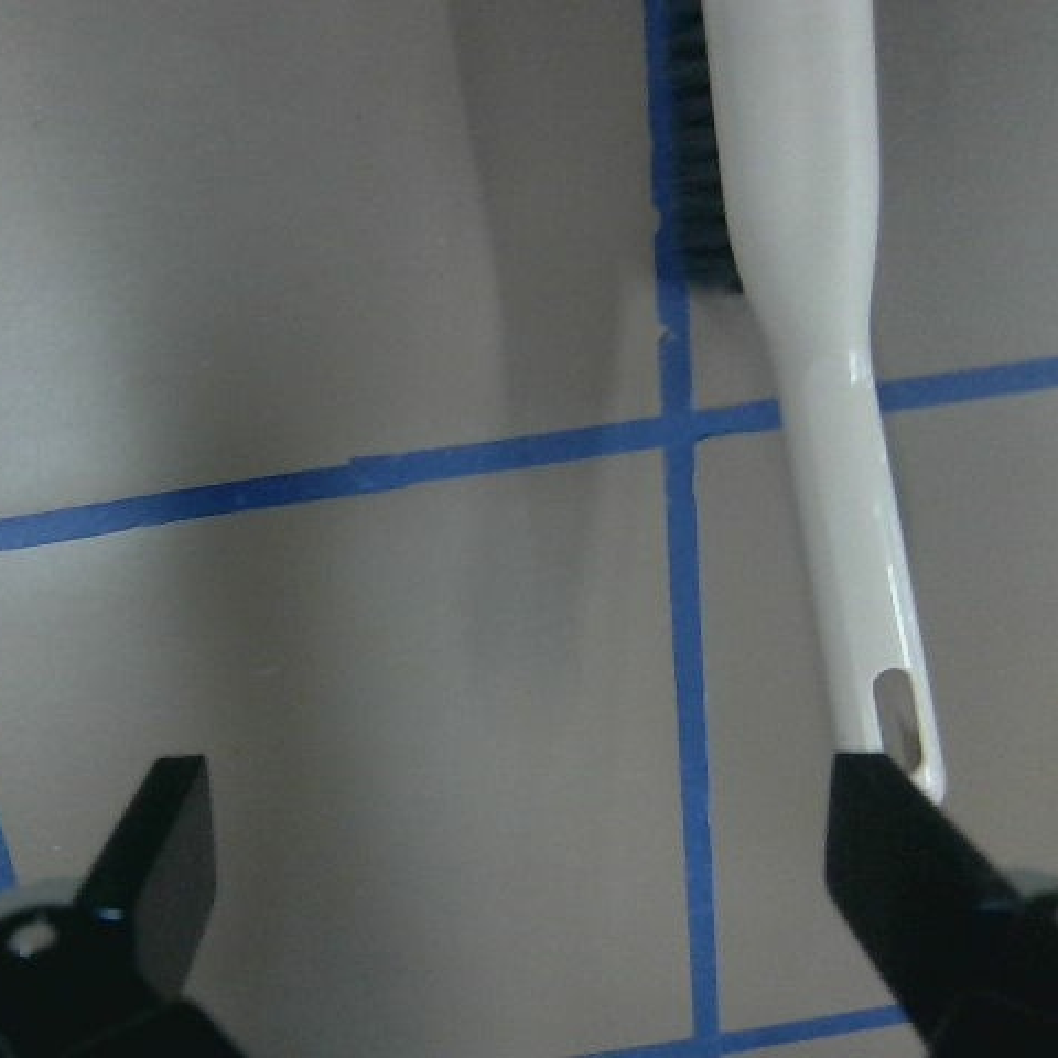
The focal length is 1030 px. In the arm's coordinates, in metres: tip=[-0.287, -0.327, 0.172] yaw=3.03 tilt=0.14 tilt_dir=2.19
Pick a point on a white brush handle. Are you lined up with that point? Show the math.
White brush handle: pixel (790, 60)
Where the gripper would land: (440, 484)
Gap right in the image: about 0.079 m
Gap up in the image: about 0.114 m
Image right, in the arm's axes = (cos(yaw), sin(yaw)) = (cos(3.03), sin(3.03)) = (-0.994, 0.111)
Image up, in the arm's axes = (-sin(yaw), cos(yaw)) = (-0.111, -0.994)
Move = gap right * image right + gap up * image up = 0.079 * (-0.994, 0.111) + 0.114 * (-0.111, -0.994) = (-0.091, -0.105) m
Goal = tip + move = (-0.287, -0.327) + (-0.091, -0.105) = (-0.378, -0.432) m
Distance to move = sqrt((-0.091)^2 + (-0.105)^2) = 0.139 m
Lined up (within 0.02 m)? 0.139 >= 0.02, so no
